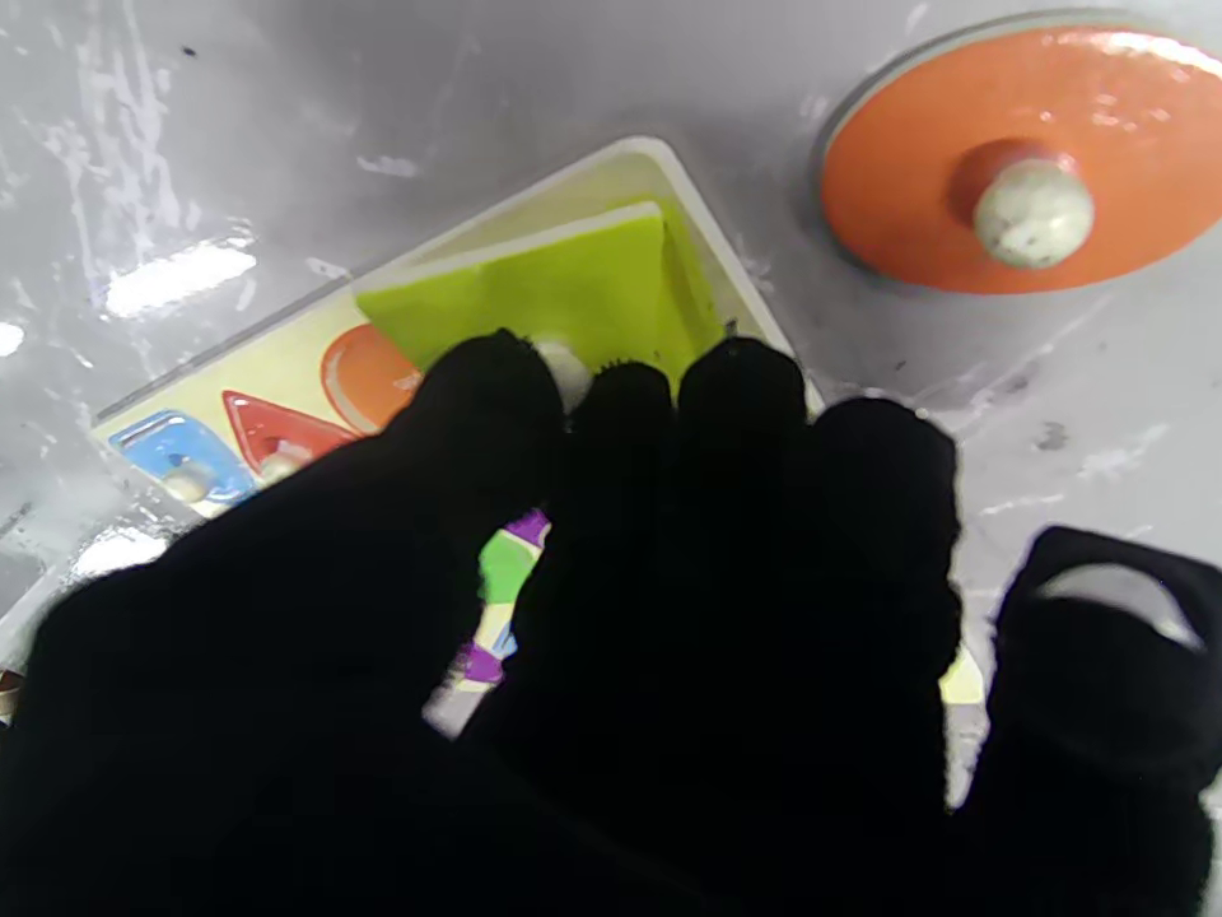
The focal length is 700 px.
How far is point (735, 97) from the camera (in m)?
0.099
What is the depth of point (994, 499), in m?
0.142
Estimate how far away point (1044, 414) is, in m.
0.124
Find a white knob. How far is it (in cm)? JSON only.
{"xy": [1034, 212], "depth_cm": 8.7}
